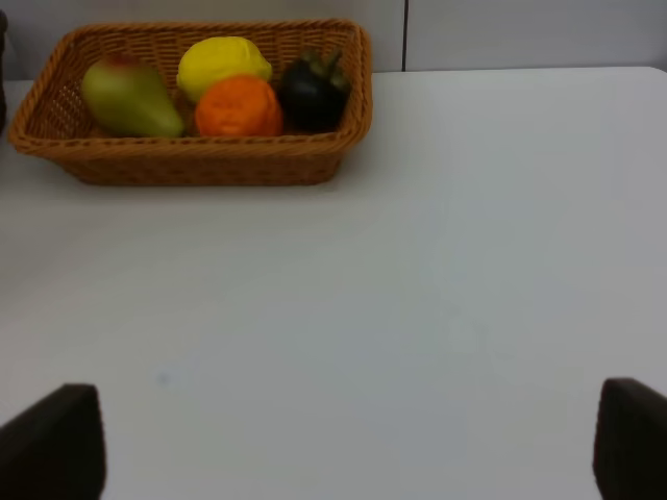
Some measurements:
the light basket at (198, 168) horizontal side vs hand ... left
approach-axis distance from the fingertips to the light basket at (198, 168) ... 16.2 inches
